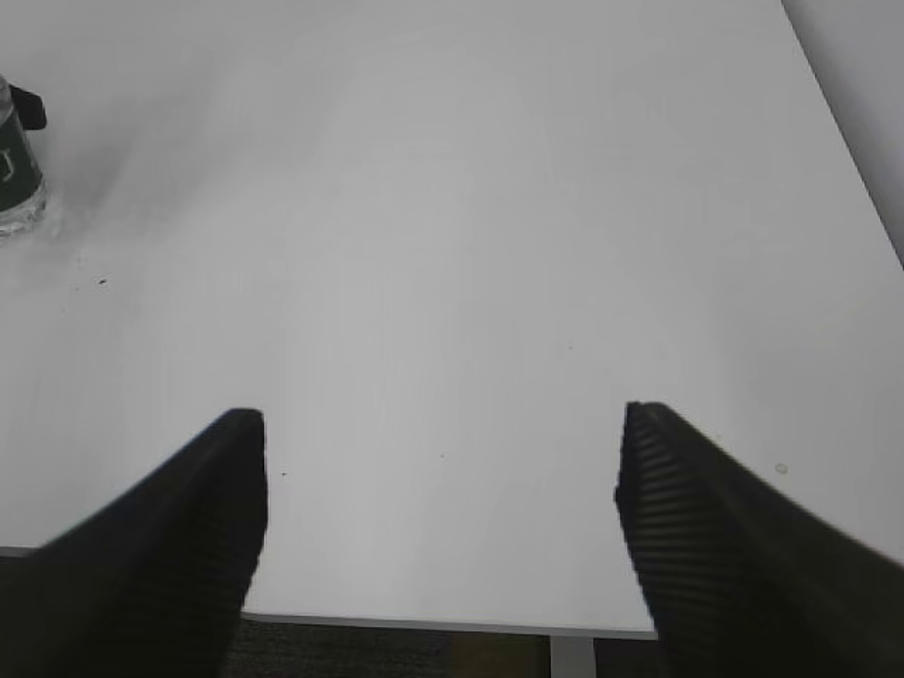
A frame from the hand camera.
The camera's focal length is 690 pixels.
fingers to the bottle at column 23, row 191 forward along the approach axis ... 304 millimetres
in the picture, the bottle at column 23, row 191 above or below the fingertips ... above
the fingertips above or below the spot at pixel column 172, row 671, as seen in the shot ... above
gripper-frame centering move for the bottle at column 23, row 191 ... 240 millimetres left, then 30 millimetres down
